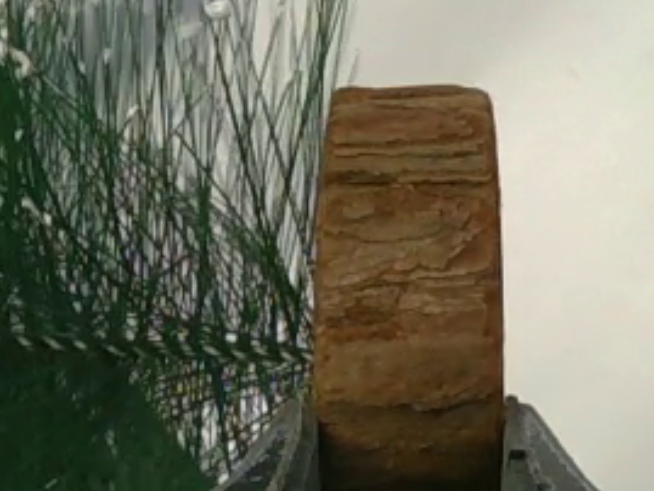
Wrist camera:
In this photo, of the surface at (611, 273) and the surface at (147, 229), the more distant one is the surface at (611, 273).
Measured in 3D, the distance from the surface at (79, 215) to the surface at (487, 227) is 7.6 cm.
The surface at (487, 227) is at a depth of 13.1 cm.
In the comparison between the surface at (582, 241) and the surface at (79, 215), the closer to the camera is the surface at (79, 215).
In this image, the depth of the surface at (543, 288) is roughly 54.8 cm.
